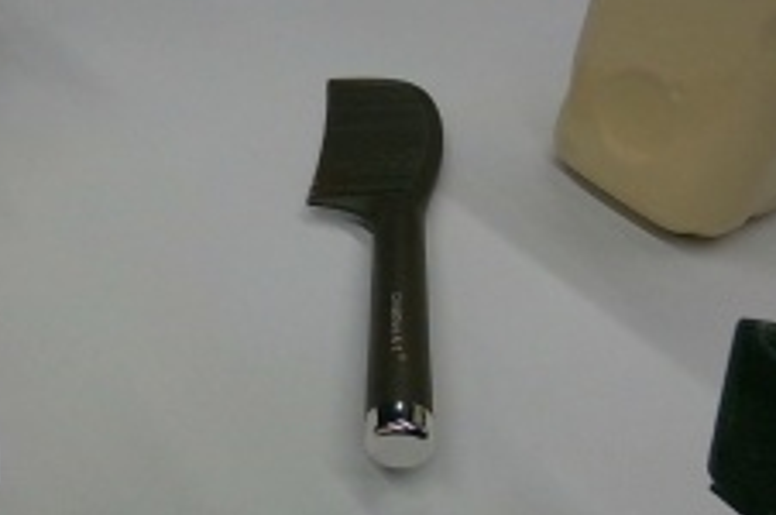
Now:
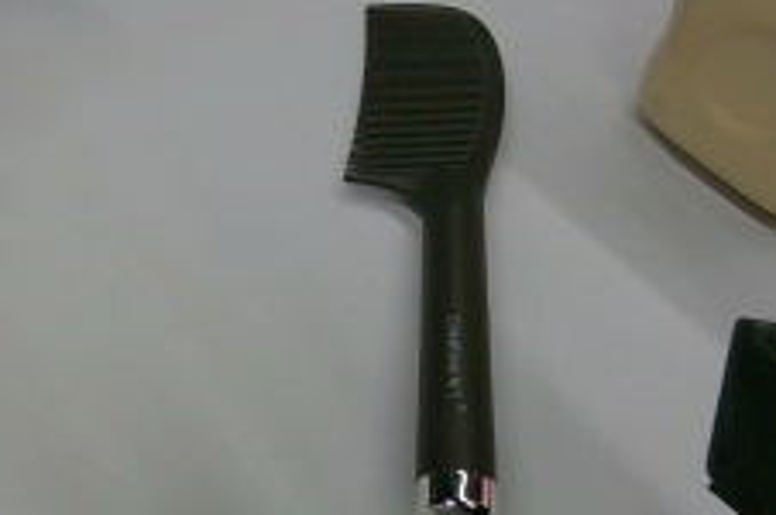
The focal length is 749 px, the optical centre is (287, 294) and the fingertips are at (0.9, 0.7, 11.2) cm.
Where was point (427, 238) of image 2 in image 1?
[376, 246]
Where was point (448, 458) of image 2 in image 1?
[391, 396]
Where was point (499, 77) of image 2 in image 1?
[438, 130]
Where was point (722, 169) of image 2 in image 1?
[623, 195]
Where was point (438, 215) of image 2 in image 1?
[385, 224]
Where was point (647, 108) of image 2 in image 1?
[561, 152]
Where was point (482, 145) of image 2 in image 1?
[422, 177]
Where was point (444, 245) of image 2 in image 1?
[390, 243]
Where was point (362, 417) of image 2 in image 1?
[320, 381]
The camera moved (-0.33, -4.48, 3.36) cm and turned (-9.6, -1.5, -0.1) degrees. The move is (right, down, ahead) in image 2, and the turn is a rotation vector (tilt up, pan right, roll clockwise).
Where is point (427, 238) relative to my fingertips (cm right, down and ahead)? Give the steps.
Match in image 1: (376, 246)
Lens distortion: small
Without the rotation = (376, 246) rotated by (9.6, 1.5, 0.1) degrees = (399, 117)
Shift in y = 117 - 238 = -121 px
Pixels from centre = 117 - 294 = -177 px
Depth = (focal length * move down - pixels from centre * move ahead) / shift = (749 * (-4.48) - (-177) * 3.36) / (-121) = (-3355.52 - (-594.72)) / (-121) = -2760.8 / (-121) = 22.8 cm
Right of the camera = (x - centre x) * depth / focal length = (427 - 287) * 22.8 / 749 = 4.3 cm
Down from the camera = (y - centre y) * depth / focal length = (238 - 294) * 22.8 / 749 = -1.7 cm
From the fingertips = (right, down, depth) - fingertips = (4.3, -1.7, 22.8) - (0.9, 0.7, 11.2) = (3.4, -2.4, 11.6) cm
Between the fingers? no
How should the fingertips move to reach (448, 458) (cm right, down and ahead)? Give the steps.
Match in image 1: (391, 396)
Lens distortion: small
Without the rotation = (391, 396) rotated by (9.6, 1.5, 0.1) degrees = (410, 270)
Shift in y = 270 - 458 = -188 px
Pixels from centre = 270 - 294 = -24 px
Depth = (focal length * move down - pixels from centre * move ahead) / shift = (749 * (-4.48) - (-24) * 3.36) / (-188) = (-3355.52 - (-80.64)) / (-188) = -3274.88 / (-188) = 17.4 cm
Right of the camera = (x - centre x) * depth / focal length = (448 - 287) * 17.4 / 749 = 3.7 cm
Down from the camera = (y - centre y) * depth / focal length = (458 - 294) * 17.4 / 749 = 3.8 cm
From the fingertips = (right, down, depth) - fingertips = (3.7, 3.8, 17.4) - (0.9, 0.7, 11.2) = (2.8, 3.1, 6.2) cm
Between the fingers? no
